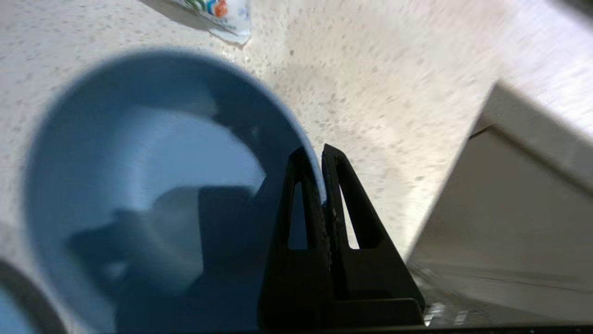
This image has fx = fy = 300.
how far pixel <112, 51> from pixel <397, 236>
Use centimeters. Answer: 21.9 centimeters
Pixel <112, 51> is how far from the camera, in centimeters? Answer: 19.6 centimeters
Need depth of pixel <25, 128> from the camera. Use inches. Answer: 7.1 inches
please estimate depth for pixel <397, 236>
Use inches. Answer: 7.3 inches
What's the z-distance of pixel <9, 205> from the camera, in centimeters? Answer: 17.4 centimeters
